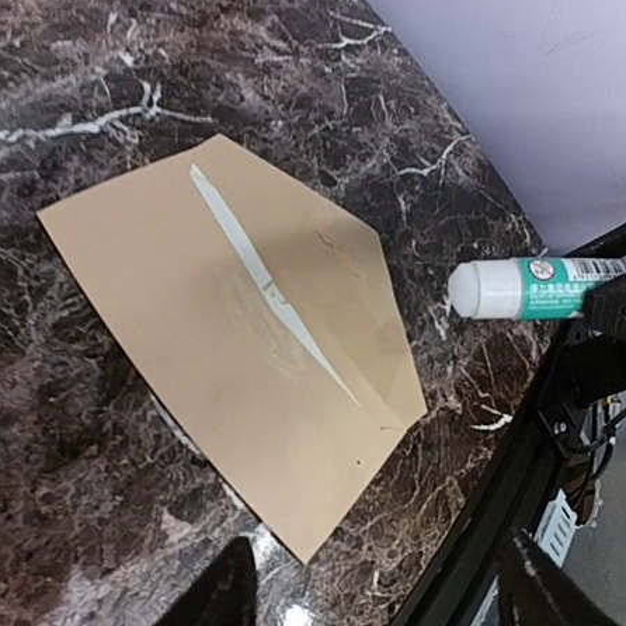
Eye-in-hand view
In Hebrew reading order, which of the small white cap at 484,287 or the tan envelope at 298,409 would be read last?
the tan envelope
If the camera's view of one object were obstructed by the other after lining them up, which would be doing the obstructing, the small white cap at 484,287 or the tan envelope at 298,409?
the small white cap
From the camera's view, does putting your hand on the left side of the small white cap at 484,287 and pushing move the small white cap at 484,287 toward the tan envelope at 298,409?
no
If depth is the z coordinate along the optical axis, pointing away from the lens, is the depth of the tan envelope at 298,409 lower than that of the small white cap at 484,287?
no
To tow the glue stick at 531,289 toward the nearer side edge of the picture, do you pull it right?
yes
Scanning upward from the bottom edge of the image, which of the small white cap at 484,287 or the tan envelope at 298,409 do you hit last?
the small white cap
